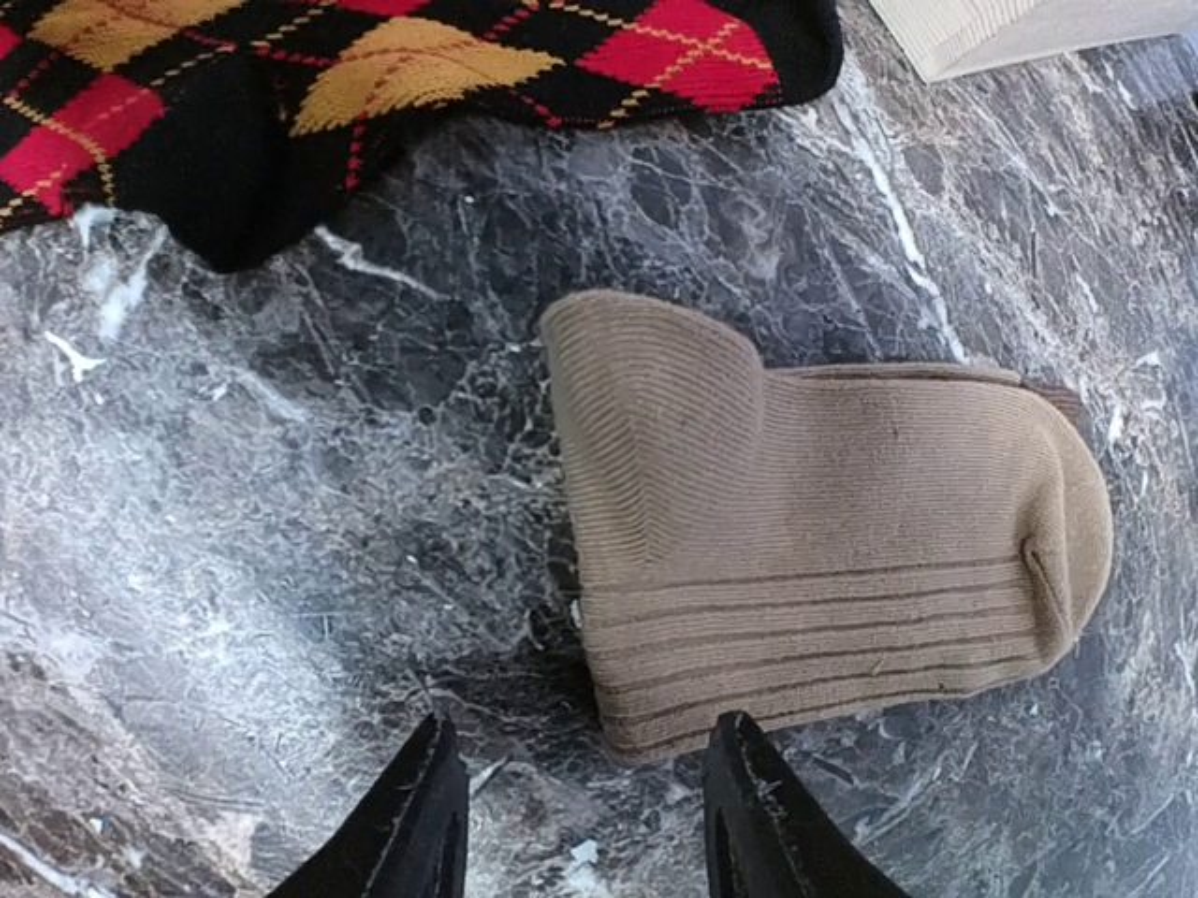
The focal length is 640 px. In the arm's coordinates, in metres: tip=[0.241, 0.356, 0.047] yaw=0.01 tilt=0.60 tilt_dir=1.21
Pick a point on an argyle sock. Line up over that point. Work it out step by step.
Argyle sock: at (231, 120)
Spot straight below the gripper: (547, 716)
Error right in the image ≈ -0.067 m
Error up in the image ≈ 0.115 m
Image right, in the arm's axes = (cos(yaw), sin(yaw)) = (cos(0.01), sin(0.01)) = (1.000, 0.010)
Image up, in the arm's axes = (-sin(yaw), cos(yaw)) = (-0.010, 1.000)
Move = error right × image right + error up × image up = -0.067 × (1.000, 0.010) + 0.115 × (-0.010, 1.000) = (-0.068, 0.114) m
Goal = tip + move = (0.241, 0.356) + (-0.068, 0.114) = (0.173, 0.470) m
Distance to move = √((-0.068)² + 0.114²) = 0.133 m
Lined up already (within 0.02 m)? 0.133 ≥ 0.02, so no
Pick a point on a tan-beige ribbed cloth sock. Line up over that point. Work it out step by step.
Tan-beige ribbed cloth sock: at (813, 543)
Spot straight below the gripper: (547, 716)
Error right in the image ≈ 0.054 m
Error up in the image ≈ 0.035 m
Image right, in the arm's axes = (cos(yaw), sin(yaw)) = (cos(0.01), sin(0.01)) = (1.000, 0.010)
Image up, in the arm's axes = (-sin(yaw), cos(yaw)) = (-0.010, 1.000)
Move = error right × image right + error up × image up = 0.054 × (1.000, 0.010) + 0.035 × (-0.010, 1.000) = (0.054, 0.036) m
Goal = tip + move = (0.241, 0.356) + (0.054, 0.036) = (0.295, 0.392) m
Distance to move = √(0.054² + 0.036²) = 0.065 m
Lined up already (within 0.02 m)? 0.065 ≥ 0.02, so no
